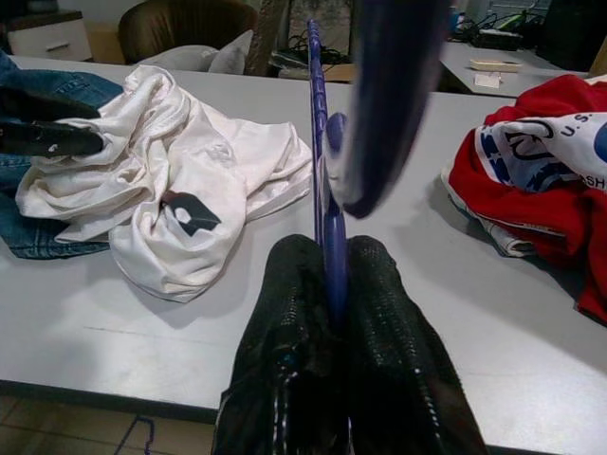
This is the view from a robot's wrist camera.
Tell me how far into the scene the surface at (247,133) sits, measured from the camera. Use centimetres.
42.8
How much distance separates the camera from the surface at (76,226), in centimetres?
28.6
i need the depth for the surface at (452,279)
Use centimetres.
29.3
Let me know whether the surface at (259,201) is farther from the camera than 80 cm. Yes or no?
No.
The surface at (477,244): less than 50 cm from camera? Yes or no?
Yes.
